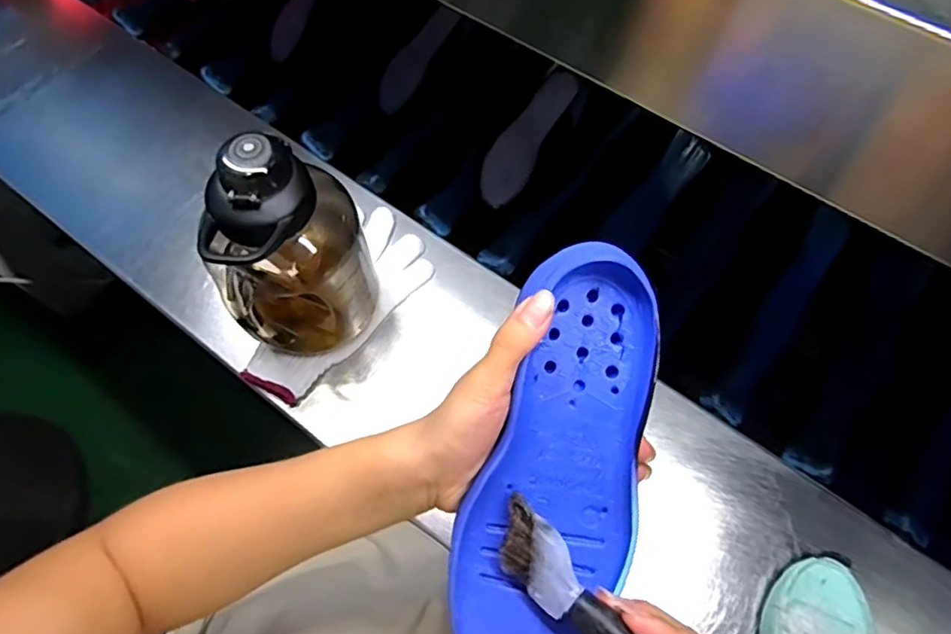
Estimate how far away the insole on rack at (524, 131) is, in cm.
71.0
